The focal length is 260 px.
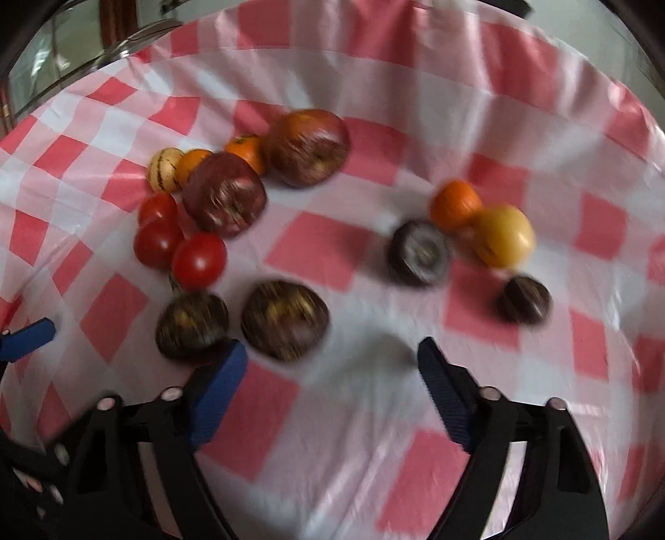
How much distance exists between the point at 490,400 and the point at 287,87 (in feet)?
0.82

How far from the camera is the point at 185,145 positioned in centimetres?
21.4

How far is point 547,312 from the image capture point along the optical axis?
0.372 ft

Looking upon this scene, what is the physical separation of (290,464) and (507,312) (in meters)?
0.14

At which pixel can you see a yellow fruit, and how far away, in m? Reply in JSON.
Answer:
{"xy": [504, 234], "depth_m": 0.131}

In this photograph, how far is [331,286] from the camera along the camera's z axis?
0.15 metres

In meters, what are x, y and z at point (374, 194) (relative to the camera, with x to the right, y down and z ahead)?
(0.033, -0.065, 0.198)

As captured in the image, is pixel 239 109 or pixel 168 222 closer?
pixel 168 222

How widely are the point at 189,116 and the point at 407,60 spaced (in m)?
0.23

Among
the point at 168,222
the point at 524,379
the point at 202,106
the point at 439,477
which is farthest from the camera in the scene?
the point at 202,106

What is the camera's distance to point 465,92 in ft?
0.40

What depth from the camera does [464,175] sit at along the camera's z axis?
182 mm

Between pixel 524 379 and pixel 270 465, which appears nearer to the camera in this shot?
pixel 270 465

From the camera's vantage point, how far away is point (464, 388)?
7.3cm

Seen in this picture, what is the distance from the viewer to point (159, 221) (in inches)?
5.38

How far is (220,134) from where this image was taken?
22.0cm

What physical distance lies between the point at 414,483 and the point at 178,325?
0.434 ft

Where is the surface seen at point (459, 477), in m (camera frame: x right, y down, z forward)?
(0.060, 0.096, 0.083)
